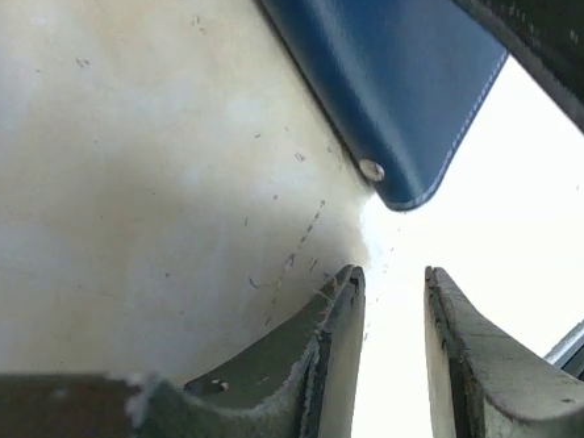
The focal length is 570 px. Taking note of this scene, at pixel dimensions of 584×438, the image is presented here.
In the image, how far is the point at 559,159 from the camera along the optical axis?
0.793ft

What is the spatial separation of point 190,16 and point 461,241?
0.406 feet

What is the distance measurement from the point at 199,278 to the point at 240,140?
0.029 metres

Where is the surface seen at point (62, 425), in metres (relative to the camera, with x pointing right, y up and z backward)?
(-0.013, -0.012, -0.036)

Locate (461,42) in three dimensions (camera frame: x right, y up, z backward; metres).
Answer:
(0.044, 0.046, -0.143)

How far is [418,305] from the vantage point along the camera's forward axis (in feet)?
0.594

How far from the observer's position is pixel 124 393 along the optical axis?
0.127 feet

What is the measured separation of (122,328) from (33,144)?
36 millimetres

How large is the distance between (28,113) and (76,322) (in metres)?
0.036

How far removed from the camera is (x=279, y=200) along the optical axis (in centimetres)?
13.0

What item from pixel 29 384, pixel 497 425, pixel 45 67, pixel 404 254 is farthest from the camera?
pixel 404 254

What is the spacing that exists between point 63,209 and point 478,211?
142 millimetres

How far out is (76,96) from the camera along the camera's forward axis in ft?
0.314

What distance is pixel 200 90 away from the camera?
0.362 feet

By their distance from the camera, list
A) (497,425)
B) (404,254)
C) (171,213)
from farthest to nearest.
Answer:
1. (404,254)
2. (171,213)
3. (497,425)

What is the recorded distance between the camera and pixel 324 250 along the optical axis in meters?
0.144

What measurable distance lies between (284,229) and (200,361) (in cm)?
3.3

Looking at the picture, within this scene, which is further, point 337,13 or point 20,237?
point 337,13

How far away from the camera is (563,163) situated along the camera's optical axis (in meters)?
0.246

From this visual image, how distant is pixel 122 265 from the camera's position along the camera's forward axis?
4.22 inches

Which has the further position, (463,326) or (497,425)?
(463,326)

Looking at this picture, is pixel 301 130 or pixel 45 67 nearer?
pixel 45 67

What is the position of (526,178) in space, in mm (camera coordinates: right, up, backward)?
(96, 17, -221)
